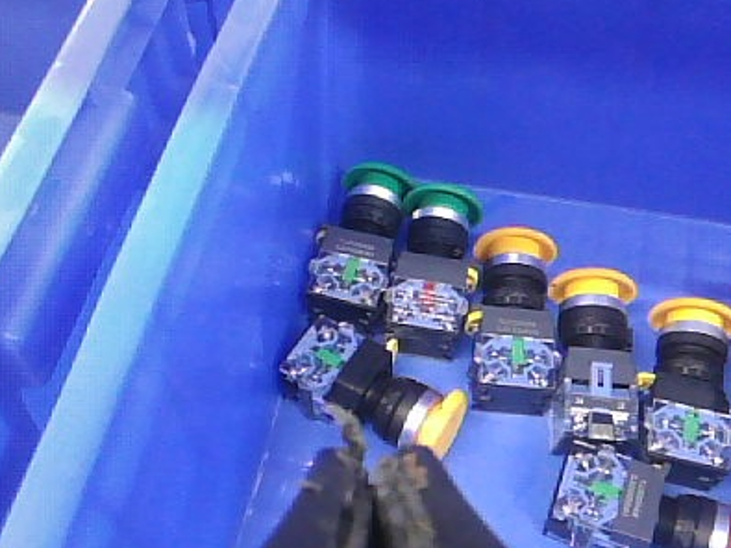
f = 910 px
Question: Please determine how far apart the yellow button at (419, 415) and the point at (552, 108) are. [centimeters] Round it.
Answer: Around 15 cm.

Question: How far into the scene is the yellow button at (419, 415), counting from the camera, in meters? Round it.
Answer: Around 0.37 m.

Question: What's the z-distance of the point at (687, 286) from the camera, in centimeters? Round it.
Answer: Around 44 cm.

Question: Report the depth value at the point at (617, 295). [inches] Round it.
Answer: Around 16 in.

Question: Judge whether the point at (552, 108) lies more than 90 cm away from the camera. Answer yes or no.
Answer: No.

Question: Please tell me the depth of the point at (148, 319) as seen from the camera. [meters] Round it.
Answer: Around 0.25 m.

